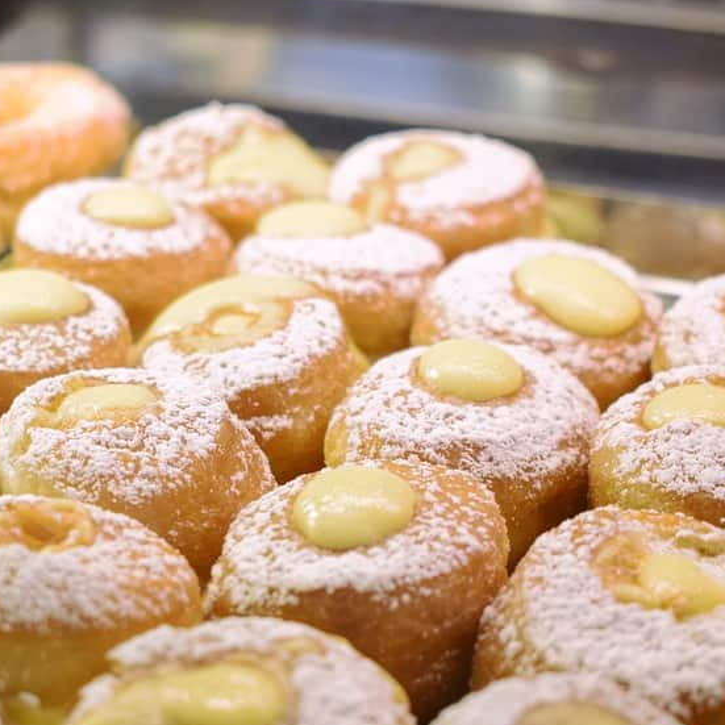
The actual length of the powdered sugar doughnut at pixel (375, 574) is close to 7.3 cm.
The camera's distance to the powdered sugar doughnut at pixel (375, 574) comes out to 49.3 cm.
